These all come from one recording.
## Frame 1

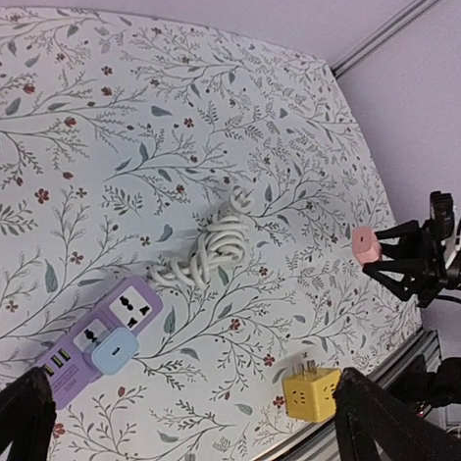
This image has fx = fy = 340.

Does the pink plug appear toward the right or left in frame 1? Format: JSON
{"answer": "right"}
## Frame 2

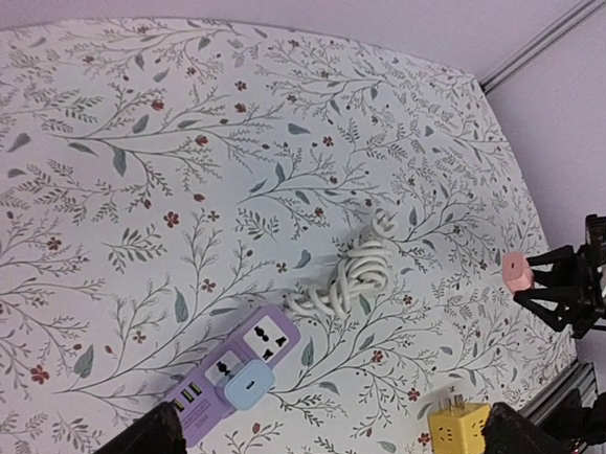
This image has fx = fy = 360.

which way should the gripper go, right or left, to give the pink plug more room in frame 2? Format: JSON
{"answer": "left"}
